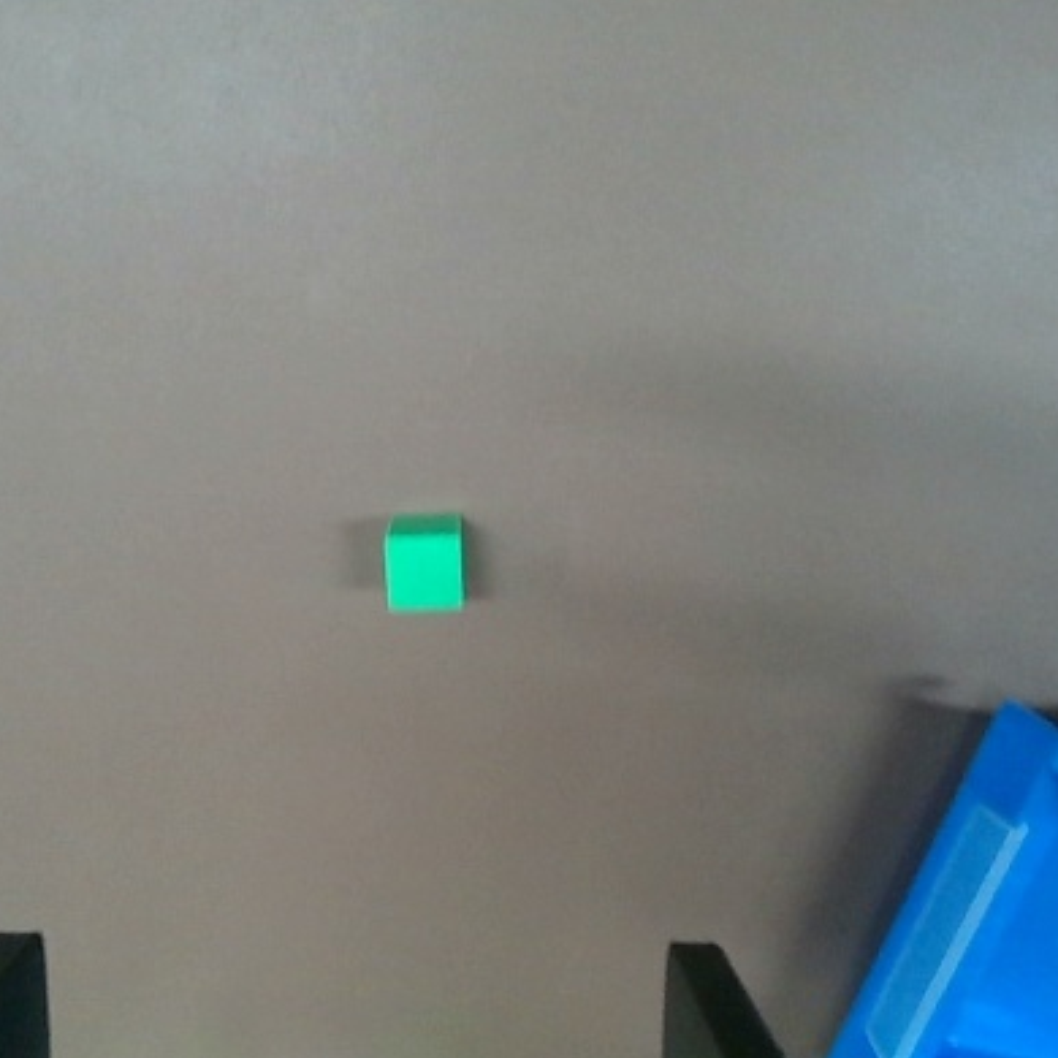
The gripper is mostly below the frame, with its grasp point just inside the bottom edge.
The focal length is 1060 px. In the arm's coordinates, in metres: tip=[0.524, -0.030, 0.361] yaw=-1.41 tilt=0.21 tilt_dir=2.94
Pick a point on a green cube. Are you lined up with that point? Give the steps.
Green cube: pixel (424, 546)
Going straight down, the gripper lands at: (454, 541)
Gap right in the image: about -0.015 m
Gap up in the image: about -0.004 m
Image right, in the arm's axes = (cos(yaw), sin(yaw)) = (cos(-1.41), sin(-1.41)) = (0.160, -0.987)
Image up, in the arm's axes = (-sin(yaw), cos(yaw)) = (0.987, 0.160)
Move = gap right * image right + gap up * image up = -0.015 * (0.160, -0.987) + (-0.004) * (0.987, 0.160) = (-0.006, 0.014) m
Goal = tip + move = (0.524, -0.030) + (-0.006, 0.014) = (0.518, -0.016) m
Length of the move = sqrt((-0.006)^2 + 0.014^2) = 0.015 m
Lined up (within 0.02 m)? 0.015 < 0.02, so yes
